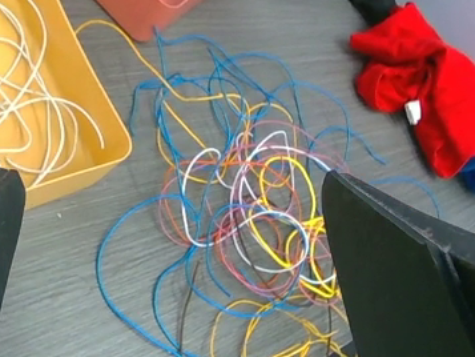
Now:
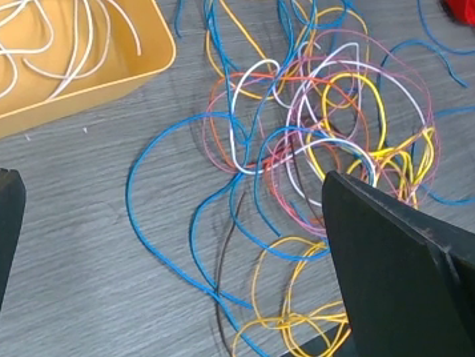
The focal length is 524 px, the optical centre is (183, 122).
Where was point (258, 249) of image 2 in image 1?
[215, 311]
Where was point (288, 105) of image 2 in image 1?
[230, 186]
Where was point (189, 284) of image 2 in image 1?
[155, 345]
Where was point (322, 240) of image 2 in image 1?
[270, 300]
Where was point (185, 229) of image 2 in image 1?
[149, 297]
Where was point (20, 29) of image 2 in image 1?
[3, 134]
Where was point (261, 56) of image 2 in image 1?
[203, 147]
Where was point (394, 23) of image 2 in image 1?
[316, 113]
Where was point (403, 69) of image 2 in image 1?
[328, 152]
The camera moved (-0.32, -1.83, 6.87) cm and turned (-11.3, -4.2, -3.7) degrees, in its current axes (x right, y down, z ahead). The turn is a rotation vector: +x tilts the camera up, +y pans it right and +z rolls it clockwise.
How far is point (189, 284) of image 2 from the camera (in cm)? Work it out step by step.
Same point in image 1: (155, 345)
Lens distortion: small
Without the rotation = (155, 345) rotated by (11.3, 4.2, 3.7) degrees = (184, 230)
Shift in y = 230 - 284 = -54 px
Pixels from centre = 230 - 122 = 108 px
Depth = (focal length × move down - pixels from centre × move ahead) / shift = (524 × (-1.83) - 108 × 6.87) / (-54) = (-958.92 - 741.96) / (-54) = -1700.88 / (-54) = 31.5 cm
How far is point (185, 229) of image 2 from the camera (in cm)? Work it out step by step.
Same point in image 1: (149, 297)
Lens distortion: small
Without the rotation = (149, 297) rotated by (11.3, 4.2, 3.7) degrees = (181, 186)
Shift in y = 186 - 229 = -43 px
Pixels from centre = 186 - 122 = 64 px
Depth = (focal length × move down - pixels from centre × move ahead) / shift = (524 × (-1.83) - 64 × 6.87) / (-43) = (-958.92 - 439.68) / (-43) = -1398.6 / (-43) = 32.5 cm
